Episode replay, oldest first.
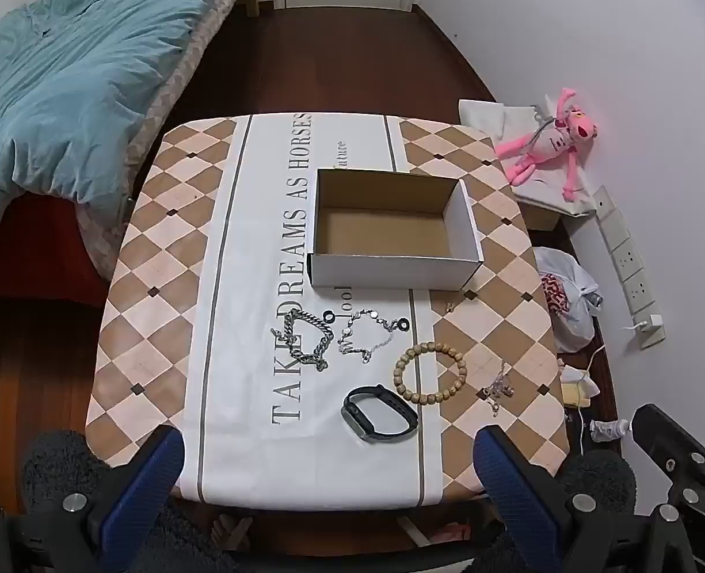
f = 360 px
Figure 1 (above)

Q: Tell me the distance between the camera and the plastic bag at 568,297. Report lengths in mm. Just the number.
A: 743
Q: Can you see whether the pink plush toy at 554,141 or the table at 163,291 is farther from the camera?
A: pink plush toy
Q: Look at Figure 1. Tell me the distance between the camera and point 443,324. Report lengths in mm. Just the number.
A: 397
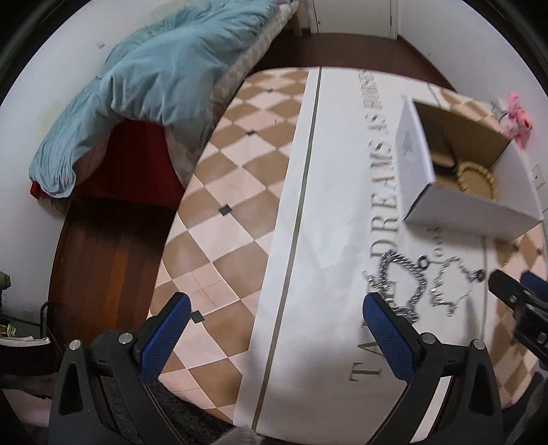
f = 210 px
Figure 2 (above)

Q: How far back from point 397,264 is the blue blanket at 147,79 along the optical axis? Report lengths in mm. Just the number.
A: 61
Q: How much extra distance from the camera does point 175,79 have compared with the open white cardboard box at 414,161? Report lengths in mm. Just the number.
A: 100
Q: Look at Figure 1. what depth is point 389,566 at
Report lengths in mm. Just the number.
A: 298
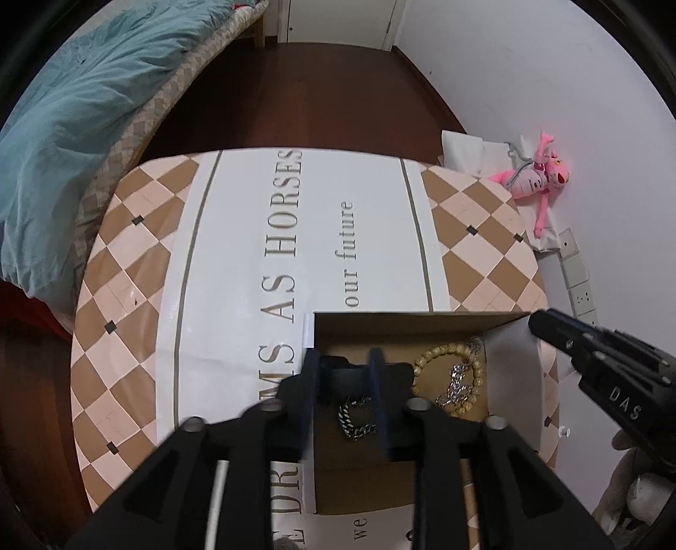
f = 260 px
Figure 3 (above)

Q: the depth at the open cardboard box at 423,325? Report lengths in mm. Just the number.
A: 183
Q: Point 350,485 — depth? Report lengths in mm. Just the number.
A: 169
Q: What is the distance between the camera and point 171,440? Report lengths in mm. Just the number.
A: 54
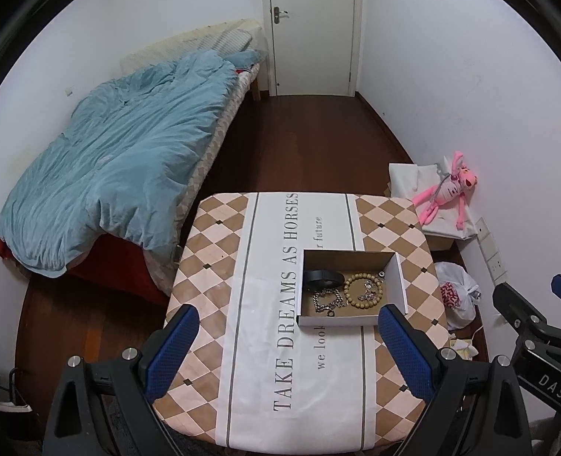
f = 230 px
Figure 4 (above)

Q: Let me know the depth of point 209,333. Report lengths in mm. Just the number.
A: 375
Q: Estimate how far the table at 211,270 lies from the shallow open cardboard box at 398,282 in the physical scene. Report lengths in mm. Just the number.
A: 366
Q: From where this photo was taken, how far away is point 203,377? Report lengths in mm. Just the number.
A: 321
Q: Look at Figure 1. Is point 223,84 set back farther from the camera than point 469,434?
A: Yes.
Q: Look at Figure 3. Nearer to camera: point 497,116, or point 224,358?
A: point 224,358
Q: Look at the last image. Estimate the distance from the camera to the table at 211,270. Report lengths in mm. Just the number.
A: 456
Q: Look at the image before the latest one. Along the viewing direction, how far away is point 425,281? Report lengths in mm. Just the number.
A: 242
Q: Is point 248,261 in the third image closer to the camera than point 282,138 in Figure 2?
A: Yes.
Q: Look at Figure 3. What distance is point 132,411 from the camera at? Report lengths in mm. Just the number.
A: 157
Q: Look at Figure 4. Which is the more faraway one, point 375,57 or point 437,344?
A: point 375,57
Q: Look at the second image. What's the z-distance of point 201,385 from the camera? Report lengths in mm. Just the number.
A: 164
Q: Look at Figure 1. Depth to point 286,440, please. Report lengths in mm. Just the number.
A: 324
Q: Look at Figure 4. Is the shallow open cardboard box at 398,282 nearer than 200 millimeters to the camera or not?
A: No.
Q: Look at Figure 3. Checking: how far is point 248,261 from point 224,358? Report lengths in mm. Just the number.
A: 88
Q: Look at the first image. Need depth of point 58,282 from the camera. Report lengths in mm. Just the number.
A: 549
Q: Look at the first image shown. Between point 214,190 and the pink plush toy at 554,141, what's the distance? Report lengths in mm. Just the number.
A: 908
